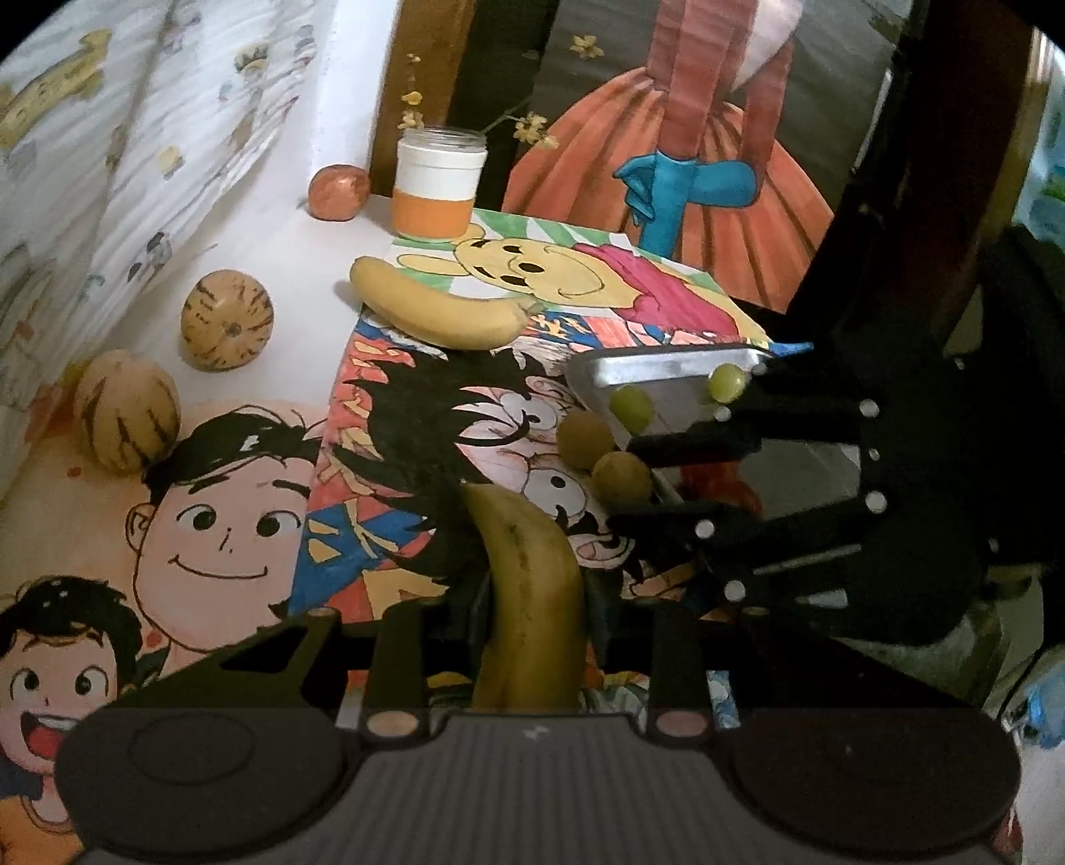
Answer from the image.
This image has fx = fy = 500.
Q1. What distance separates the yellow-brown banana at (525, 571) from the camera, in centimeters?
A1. 14.6 centimeters.

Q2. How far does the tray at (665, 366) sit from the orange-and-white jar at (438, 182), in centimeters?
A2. Estimated: 26.2 centimeters.

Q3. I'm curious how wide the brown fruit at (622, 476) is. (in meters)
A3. Close to 0.027 meters.

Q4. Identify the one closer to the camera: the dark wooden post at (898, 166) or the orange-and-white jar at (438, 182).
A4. the orange-and-white jar

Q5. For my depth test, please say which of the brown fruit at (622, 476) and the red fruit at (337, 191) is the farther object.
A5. The red fruit, it's more distant.

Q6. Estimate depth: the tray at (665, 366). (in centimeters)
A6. Approximately 31.9 centimeters.

